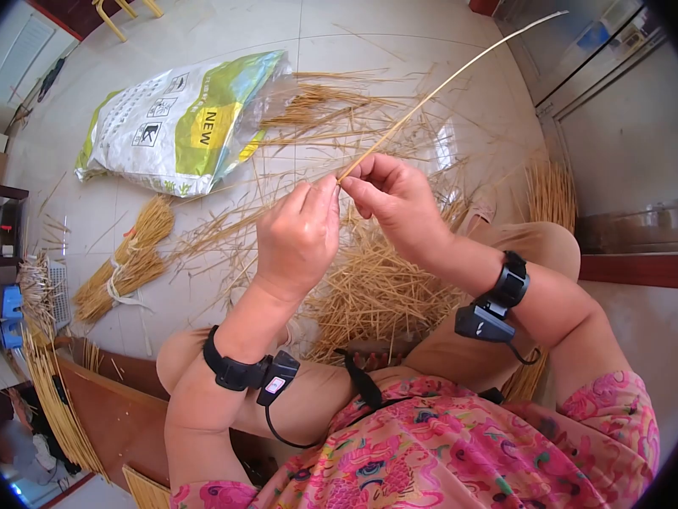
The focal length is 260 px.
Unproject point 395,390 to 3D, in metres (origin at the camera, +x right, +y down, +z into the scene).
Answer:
(0.090, 0.214, 0.366)

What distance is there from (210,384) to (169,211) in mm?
673

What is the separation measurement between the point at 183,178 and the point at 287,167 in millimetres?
319

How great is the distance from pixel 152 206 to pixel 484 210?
99.7cm

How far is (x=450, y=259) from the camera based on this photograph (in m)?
0.23

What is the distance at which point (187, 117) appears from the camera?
24.72 inches

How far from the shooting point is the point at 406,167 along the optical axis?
232mm

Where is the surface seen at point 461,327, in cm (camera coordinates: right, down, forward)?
(12.7, 7.6, 24.2)

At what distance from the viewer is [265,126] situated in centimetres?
71.2

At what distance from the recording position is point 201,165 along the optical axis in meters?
0.66

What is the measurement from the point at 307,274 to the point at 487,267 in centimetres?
17.2

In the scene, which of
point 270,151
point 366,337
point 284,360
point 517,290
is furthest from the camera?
point 270,151

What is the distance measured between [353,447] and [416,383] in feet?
0.58

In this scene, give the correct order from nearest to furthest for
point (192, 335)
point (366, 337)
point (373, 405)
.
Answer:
point (192, 335)
point (373, 405)
point (366, 337)

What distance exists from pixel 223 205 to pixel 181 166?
185mm

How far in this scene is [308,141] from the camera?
71.9 cm

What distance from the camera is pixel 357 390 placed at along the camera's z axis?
0.41 m

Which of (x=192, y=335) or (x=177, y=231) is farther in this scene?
(x=177, y=231)

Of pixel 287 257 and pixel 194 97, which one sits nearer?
pixel 287 257

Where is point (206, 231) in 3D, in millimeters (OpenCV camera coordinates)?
(-409, -70, 733)

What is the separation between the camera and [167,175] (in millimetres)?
636

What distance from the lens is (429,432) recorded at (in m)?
0.22

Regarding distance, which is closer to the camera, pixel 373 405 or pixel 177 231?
pixel 373 405
